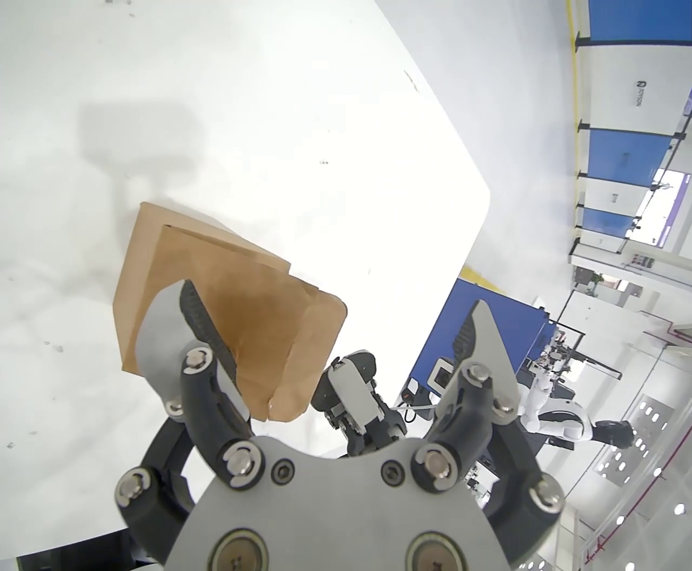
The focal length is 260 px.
the spot at [504, 112] or the spot at [581, 132] nearer camera	the spot at [504, 112]
farther from lens, the spot at [418, 340] or the spot at [143, 492]	the spot at [418, 340]
the spot at [581, 132] ↔ the spot at [143, 492] distance	5.036 m
